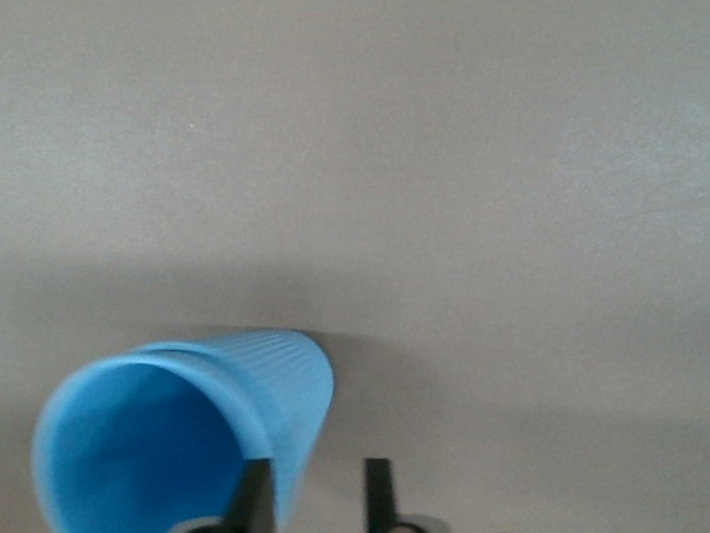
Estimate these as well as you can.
Tell me how far it is between point (624, 20) and the cups at (160, 426). I need it in m. Roughly is fine. Return JSON.
=> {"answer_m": 0.27}
Camera-to-point (703, 396) range? I need it in m. Roughly is fine. Return JSON.
=> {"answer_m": 0.27}
the depth at the cups at (160, 426)? I need it in m. Roughly is fine. Return JSON.
=> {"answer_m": 0.22}
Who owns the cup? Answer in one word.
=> Unknown
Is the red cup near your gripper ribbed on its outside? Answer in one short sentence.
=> The cup near my gripper is blue, not red, and it does have ribs on its outside.
please estimate depth for point (36, 23)
I need it in m. Roughly is fine. Return JSON.
=> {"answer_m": 0.31}
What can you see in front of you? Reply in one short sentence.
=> I can see a blue cup on a plain grey surface, with the dark tips of my gripper at the bottom edge.
